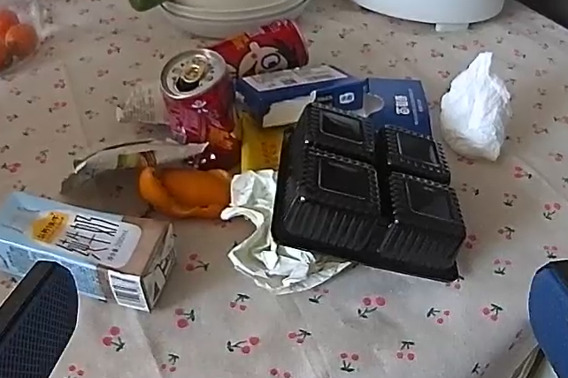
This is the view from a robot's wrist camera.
**If the white tissue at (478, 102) were shoved to the right across the picture, would it head toward the middle or the edge?**
the edge

**If the white tissue were pushed to the left in the image, would it end up nearer the photo's centre?**
yes

